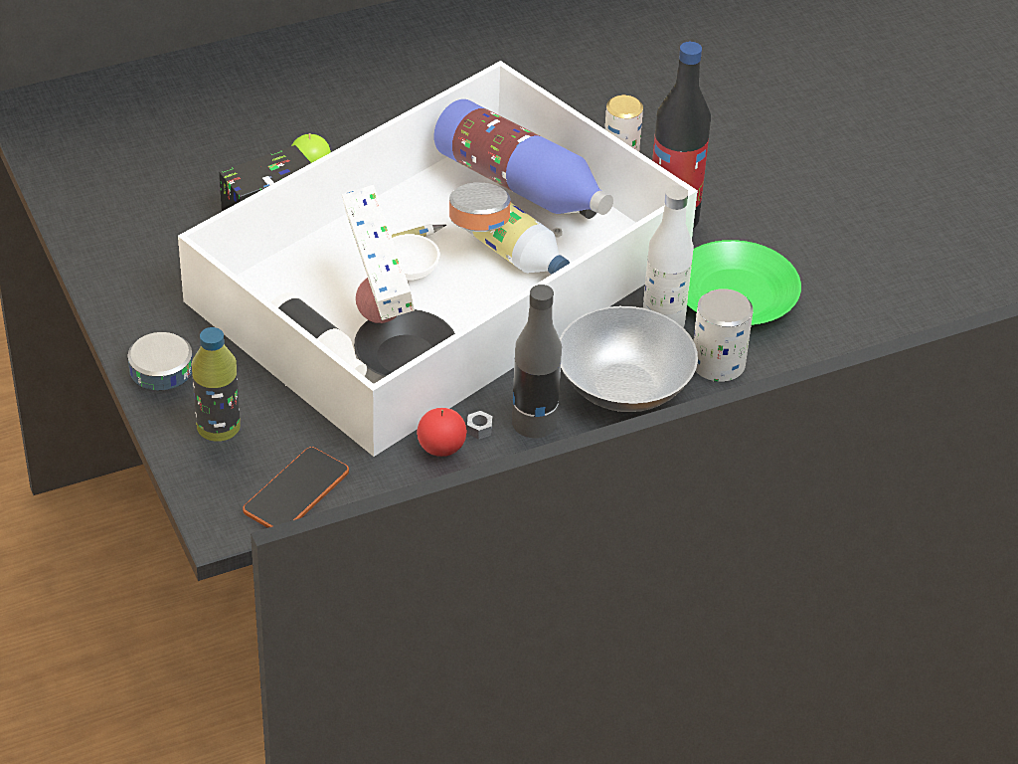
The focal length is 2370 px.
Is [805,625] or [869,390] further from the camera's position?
[805,625]

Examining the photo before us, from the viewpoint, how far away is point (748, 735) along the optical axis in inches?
125.31

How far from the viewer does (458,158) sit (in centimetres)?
341.0

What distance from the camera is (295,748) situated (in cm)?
277.4

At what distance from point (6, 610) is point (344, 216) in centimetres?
106.3

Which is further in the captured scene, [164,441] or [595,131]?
[595,131]

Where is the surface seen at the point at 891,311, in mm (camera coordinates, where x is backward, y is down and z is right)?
(-3313, -98, 535)

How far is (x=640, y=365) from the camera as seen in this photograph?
126.45 inches

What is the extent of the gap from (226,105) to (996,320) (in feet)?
4.370

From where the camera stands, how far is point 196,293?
3.240m

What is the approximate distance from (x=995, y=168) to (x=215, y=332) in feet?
4.130

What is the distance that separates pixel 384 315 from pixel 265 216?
0.272 m

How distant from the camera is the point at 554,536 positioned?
271.3cm

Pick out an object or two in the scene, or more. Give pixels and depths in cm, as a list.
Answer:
- bowl (627, 357): 322.0 cm

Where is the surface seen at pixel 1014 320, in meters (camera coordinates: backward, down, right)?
(-2.812, -0.073, 0.601)

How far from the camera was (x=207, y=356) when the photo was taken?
300.2 centimetres

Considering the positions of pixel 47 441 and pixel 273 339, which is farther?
pixel 47 441

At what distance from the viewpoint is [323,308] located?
327.5cm
